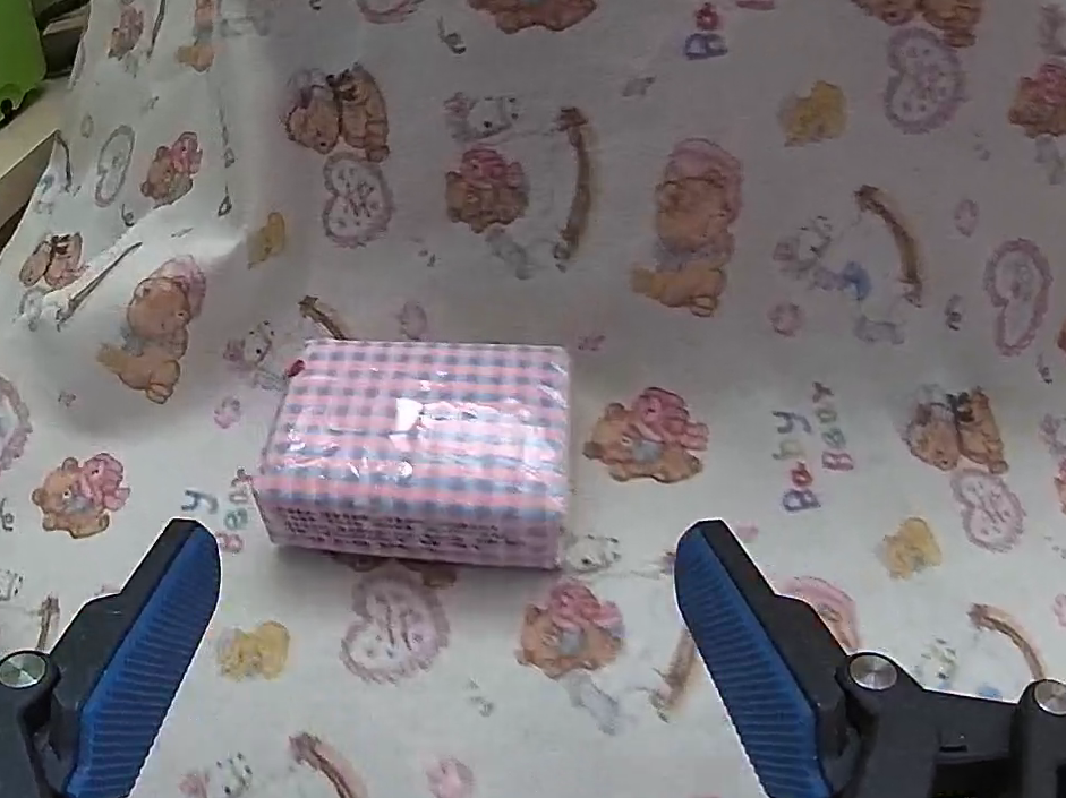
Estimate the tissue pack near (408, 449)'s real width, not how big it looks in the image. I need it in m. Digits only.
0.070

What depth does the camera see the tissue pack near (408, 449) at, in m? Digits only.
0.157

